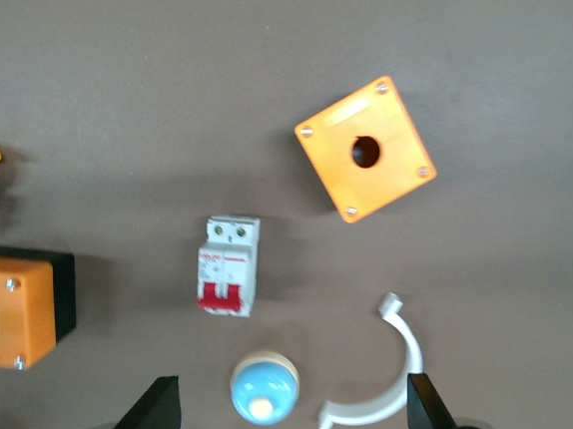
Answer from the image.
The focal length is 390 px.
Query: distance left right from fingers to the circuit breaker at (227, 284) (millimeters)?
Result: left 56
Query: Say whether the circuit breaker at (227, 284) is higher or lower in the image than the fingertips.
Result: higher
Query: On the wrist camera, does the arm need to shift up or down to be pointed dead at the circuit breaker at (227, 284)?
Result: up
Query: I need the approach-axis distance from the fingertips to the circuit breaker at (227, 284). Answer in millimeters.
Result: 126
